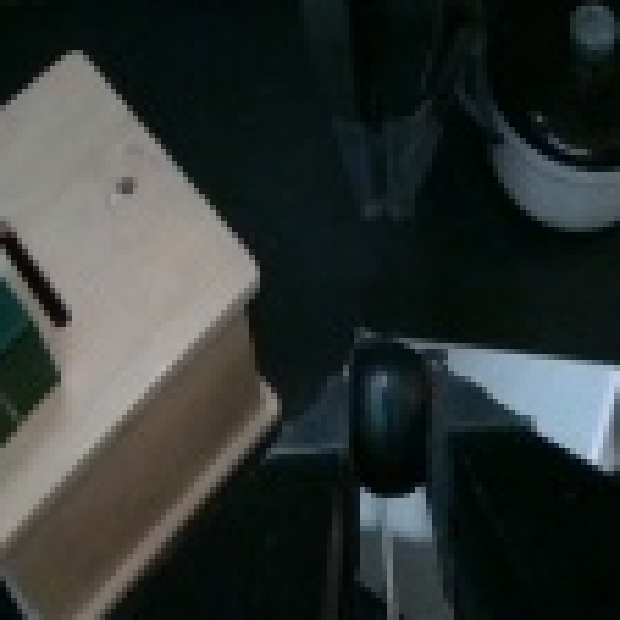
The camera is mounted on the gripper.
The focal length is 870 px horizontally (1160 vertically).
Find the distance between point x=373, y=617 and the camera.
43.0 centimeters, roughly.

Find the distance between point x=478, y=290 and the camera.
49.9 centimeters, roughly.

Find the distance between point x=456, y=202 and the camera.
52.5 centimeters, roughly.

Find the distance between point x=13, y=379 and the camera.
35.0 centimeters, roughly.

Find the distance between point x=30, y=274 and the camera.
39.4 centimeters, roughly.

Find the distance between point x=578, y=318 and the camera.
48.6 centimeters, roughly.

